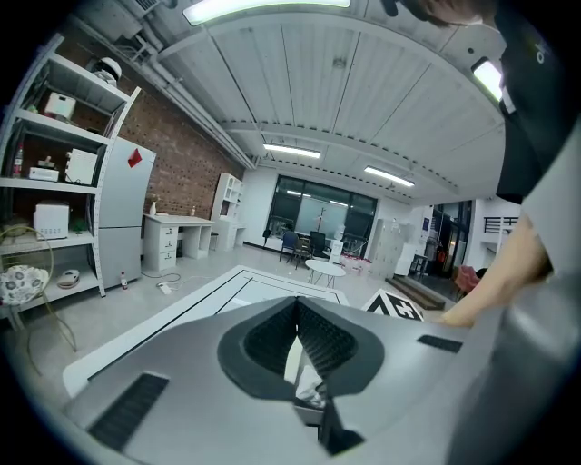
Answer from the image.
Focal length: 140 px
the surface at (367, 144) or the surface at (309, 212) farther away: surface at (309, 212)
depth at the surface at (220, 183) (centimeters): 312
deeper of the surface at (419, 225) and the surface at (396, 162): surface at (419, 225)
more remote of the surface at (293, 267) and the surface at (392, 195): surface at (392, 195)
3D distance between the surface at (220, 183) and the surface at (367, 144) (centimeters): 339
